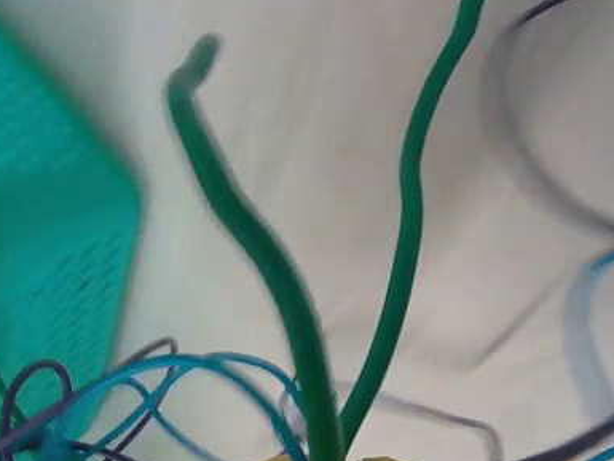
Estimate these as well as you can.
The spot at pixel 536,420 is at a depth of 0.16 m.
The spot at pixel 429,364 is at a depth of 0.19 m.
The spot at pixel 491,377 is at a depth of 0.17 m.
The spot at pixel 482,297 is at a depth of 0.17 m.
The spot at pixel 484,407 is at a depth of 0.18 m.
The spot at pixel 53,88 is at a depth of 0.30 m.
